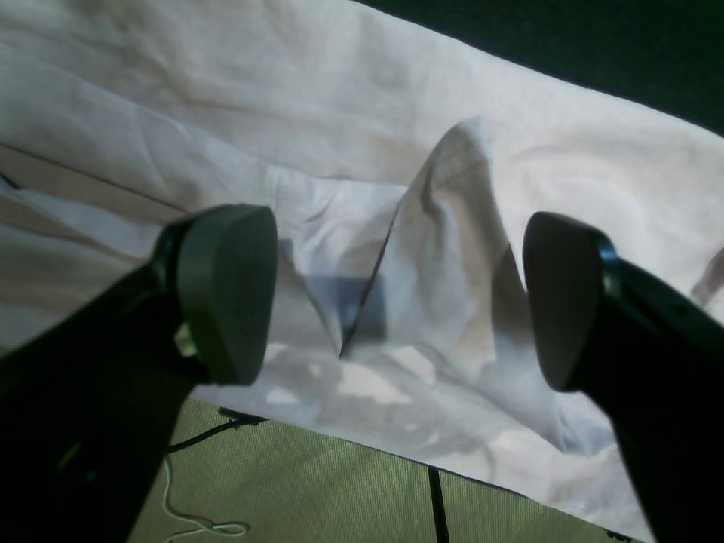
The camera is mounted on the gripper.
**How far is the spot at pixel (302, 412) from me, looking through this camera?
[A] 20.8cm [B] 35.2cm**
A

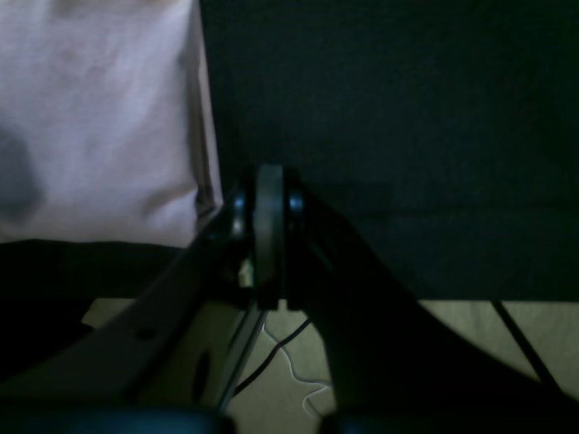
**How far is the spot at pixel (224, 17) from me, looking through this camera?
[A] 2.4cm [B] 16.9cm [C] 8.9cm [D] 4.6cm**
B

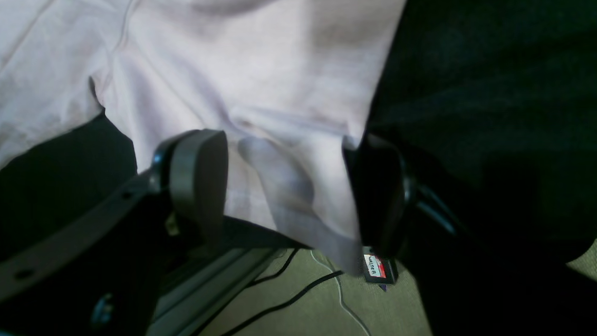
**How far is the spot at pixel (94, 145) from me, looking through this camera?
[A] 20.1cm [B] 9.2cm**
A

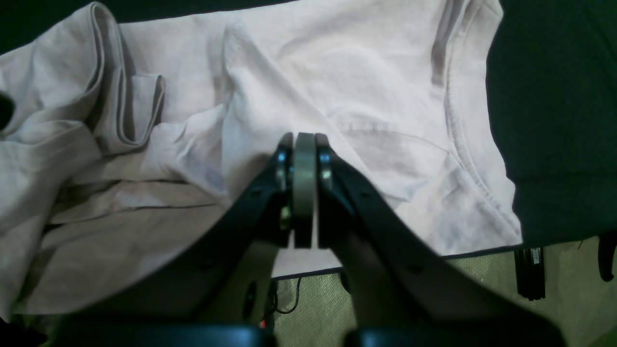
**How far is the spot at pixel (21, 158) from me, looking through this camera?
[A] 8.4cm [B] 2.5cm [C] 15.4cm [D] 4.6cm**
C

